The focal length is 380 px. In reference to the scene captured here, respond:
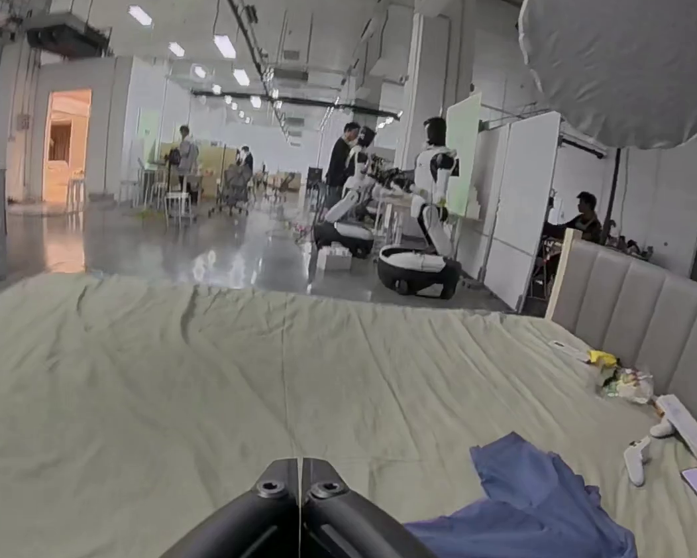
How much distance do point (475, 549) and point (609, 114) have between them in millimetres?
1556

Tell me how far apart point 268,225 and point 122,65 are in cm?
427.5

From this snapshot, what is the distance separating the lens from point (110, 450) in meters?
0.414

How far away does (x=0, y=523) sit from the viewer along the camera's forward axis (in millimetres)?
236

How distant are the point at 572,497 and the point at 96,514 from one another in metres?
0.662

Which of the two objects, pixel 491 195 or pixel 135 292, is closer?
pixel 135 292

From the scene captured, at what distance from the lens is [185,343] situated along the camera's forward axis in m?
0.764

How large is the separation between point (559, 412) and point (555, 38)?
128.1 cm

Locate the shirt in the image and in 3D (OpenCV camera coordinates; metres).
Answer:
(538,533), at (0.270, 0.335, 0.397)

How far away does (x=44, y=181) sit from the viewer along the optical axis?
5443 millimetres

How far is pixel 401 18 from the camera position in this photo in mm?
6211

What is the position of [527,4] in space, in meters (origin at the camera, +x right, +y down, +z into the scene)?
(0.693, -1.005, 1.068)

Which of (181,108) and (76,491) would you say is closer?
(76,491)

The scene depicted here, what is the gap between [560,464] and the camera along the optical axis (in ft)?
1.727

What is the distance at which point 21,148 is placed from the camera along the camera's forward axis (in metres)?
5.133

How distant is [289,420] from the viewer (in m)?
0.584

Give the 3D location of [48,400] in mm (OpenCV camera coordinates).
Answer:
(-489, 198, 463)

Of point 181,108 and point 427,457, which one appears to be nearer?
point 427,457
